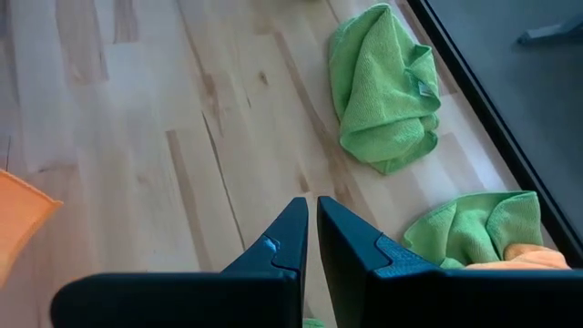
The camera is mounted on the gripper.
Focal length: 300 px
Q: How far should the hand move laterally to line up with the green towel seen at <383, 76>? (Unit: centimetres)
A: 10.1cm right.
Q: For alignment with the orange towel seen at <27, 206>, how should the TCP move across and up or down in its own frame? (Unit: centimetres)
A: 22.2cm left and 6.0cm down.
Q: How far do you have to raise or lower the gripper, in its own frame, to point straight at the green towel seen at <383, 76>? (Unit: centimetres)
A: 2.9cm up.
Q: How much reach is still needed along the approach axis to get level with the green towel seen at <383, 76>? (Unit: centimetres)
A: Roughly 26.8cm.
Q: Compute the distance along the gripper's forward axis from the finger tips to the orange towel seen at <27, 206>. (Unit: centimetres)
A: Roughly 11.2cm.
